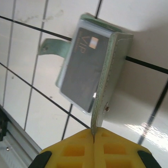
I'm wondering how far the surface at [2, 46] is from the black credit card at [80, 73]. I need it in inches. 9.9 in
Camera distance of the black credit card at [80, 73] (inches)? It's 6.3 in away.
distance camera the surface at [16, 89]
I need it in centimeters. 29.2 cm, roughly.
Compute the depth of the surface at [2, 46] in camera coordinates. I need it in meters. Around 0.318 m.
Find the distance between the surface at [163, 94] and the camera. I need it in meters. 0.124 m.
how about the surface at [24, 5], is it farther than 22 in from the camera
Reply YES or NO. NO
